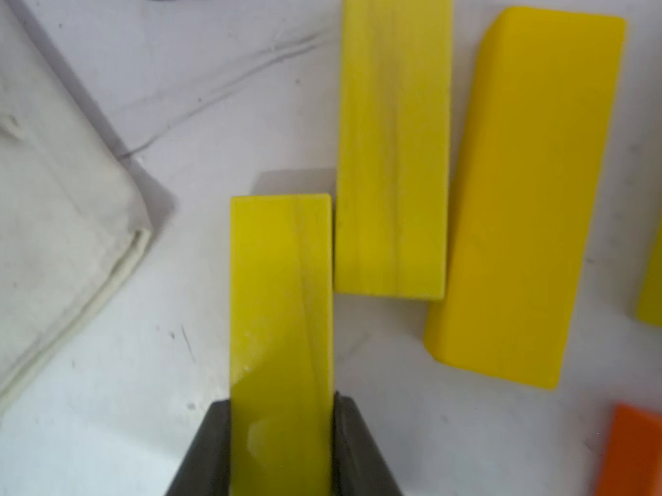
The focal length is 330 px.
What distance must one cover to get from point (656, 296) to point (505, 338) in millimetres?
44

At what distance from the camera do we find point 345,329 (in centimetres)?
11.0

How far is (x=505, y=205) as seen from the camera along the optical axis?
3.75 inches

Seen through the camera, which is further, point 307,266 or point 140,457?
point 140,457

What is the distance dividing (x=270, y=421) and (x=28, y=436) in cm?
10.2

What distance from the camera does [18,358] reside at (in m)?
0.106

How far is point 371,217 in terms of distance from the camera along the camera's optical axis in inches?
3.74

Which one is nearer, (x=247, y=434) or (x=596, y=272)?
(x=247, y=434)

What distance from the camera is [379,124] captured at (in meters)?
0.094

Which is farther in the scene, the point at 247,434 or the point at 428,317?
the point at 428,317

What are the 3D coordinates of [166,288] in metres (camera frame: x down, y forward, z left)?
(0.013, 0.108, 0.058)

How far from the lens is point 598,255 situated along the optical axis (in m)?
0.109

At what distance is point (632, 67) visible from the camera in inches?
4.26

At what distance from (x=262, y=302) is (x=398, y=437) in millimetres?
63

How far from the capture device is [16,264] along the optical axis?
0.343ft

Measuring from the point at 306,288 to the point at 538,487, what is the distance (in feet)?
0.298

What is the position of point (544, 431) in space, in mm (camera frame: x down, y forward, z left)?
(51, 111, -62)

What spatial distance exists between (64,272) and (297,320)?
0.297 ft

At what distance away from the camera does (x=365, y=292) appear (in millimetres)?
95

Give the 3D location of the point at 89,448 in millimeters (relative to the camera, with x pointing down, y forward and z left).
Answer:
(68, 108, 88)
